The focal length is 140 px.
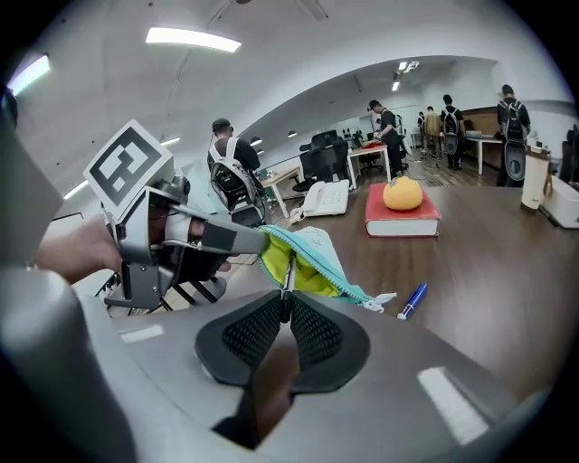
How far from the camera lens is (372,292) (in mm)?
196

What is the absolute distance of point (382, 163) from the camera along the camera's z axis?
307.1 centimetres

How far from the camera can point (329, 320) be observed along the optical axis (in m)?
0.07

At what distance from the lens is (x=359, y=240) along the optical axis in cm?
31.6

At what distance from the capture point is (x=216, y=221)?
0.356 ft

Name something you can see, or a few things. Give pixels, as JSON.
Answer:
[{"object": "slim dark pen", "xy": [290, 269]}]

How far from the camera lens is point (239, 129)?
295.3cm

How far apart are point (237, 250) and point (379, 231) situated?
31.3 centimetres

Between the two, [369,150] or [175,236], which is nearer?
[175,236]

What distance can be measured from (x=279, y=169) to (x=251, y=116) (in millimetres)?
1481

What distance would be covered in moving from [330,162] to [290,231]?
140.9cm

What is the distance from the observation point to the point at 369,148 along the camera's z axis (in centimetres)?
222.6

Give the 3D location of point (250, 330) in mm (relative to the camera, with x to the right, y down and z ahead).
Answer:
(-25, 66, 71)

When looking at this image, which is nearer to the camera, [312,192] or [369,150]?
[312,192]

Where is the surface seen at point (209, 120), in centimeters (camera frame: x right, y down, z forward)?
(-225.5, -291.1, 288.9)

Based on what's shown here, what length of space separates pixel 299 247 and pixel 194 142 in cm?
526.7

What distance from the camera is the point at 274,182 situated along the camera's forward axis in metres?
2.28

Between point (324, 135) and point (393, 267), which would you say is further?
point (324, 135)
